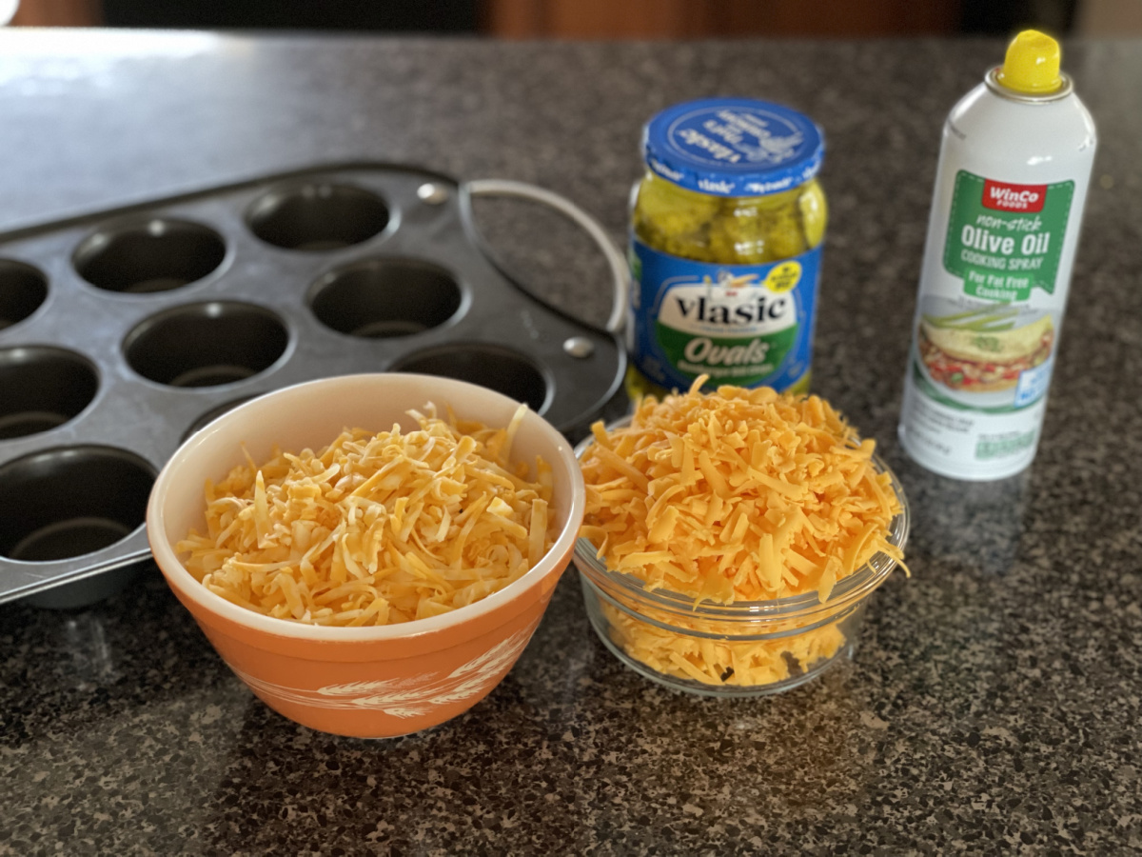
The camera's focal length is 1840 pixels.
- Length of the blue jar lid at 732,147 (longest side)? Reply in plain English.
- I'd guess 2.8 in.
- Roughly how long would you say the pile of shredded cheese at 375,525 is? Reply in plain English.
- About 5.0 in.
- I need the width of the glass bowl at 735,627. Reply in plain English.
- Best guess: 4.1 in.
- How wide does the orange ceramic bowl at 364,655 measure? Reply in plain English.
- The orange ceramic bowl at 364,655: about 5.2 in.
- What would the cooking spray can at 995,268 measure tip to tip? Reply in plain English.
- 6.7 in or so.
- Width across the cooking spray can at 995,268, please. Reply in plain English.
- Approximately 2.2 in.
- To grasp the pickle jar at 725,247, what opening width is needed? Reply in plain English.
- Probably around 3.0 in.
- Which one's further back, the blue jar lid at 732,147 or the orange ceramic bowl at 364,655? Reply in plain English.
- My answer is the blue jar lid.
